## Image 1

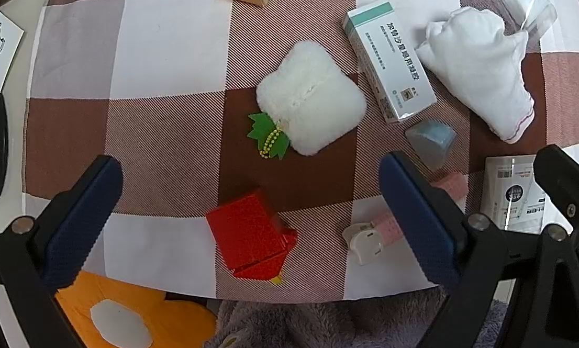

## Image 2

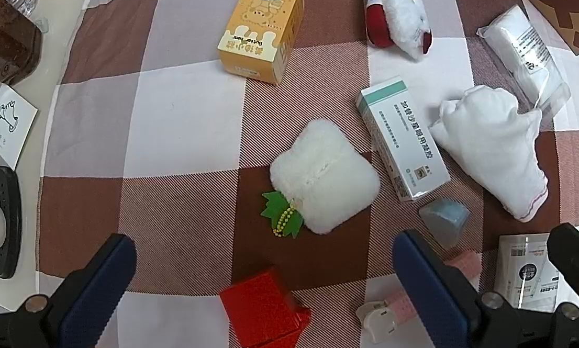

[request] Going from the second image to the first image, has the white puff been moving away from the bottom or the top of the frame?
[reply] the bottom
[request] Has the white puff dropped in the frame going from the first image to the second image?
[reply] yes
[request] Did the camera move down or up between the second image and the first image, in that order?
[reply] down
